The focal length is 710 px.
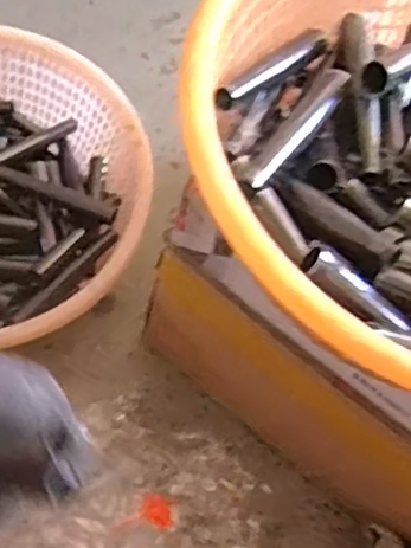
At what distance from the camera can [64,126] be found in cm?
87.5

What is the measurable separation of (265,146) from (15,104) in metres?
0.52

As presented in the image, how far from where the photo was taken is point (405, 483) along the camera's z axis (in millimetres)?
724

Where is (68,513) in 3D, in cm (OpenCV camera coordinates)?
(-13.3, 23.3, 66.5)

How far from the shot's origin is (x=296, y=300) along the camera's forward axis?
1.340ft

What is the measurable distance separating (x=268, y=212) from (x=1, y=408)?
0.865 feet

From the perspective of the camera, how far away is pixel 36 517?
0.66 m

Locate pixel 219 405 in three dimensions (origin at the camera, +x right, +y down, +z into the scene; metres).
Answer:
(0.015, 0.151, 0.814)

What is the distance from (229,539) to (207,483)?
6.6 centimetres

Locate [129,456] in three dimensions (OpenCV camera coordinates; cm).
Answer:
(-7.8, 18.9, 72.0)

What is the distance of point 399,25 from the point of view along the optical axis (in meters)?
0.64

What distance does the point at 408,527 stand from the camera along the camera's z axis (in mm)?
713

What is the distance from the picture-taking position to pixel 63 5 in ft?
3.39

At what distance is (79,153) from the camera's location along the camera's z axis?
0.89m

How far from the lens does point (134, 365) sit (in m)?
0.82
